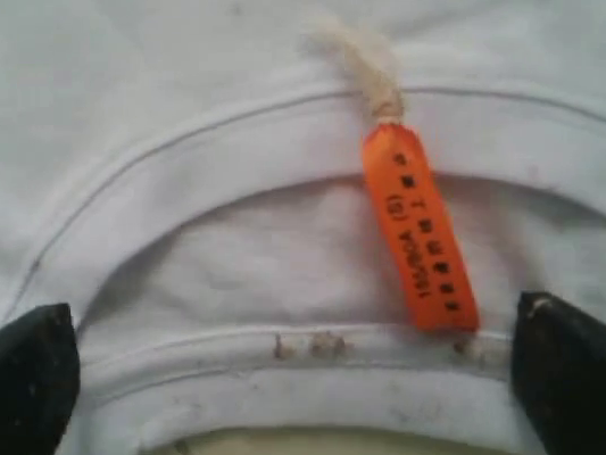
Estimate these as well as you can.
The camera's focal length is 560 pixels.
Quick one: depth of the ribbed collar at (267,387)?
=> Approximately 5.1 in
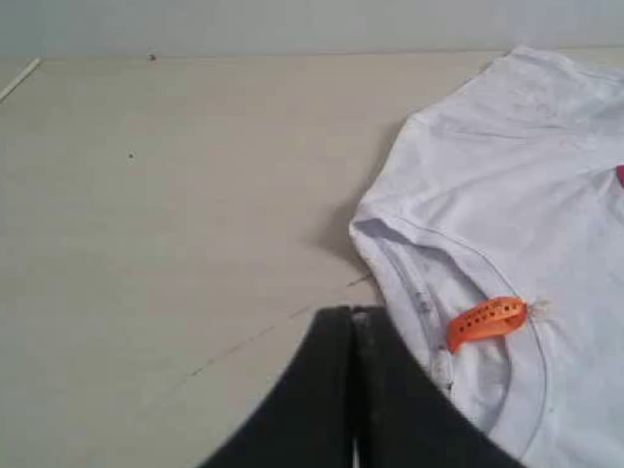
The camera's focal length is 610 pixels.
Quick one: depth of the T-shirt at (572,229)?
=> Approximately 15.8 in
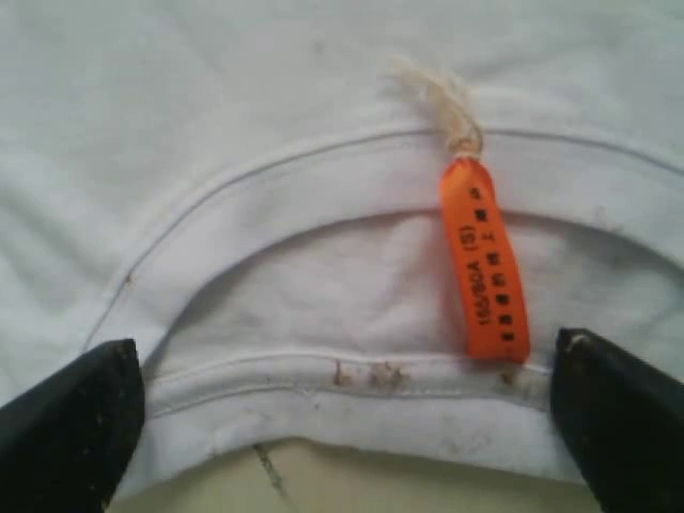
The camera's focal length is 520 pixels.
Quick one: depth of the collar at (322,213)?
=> Approximately 5.0 in
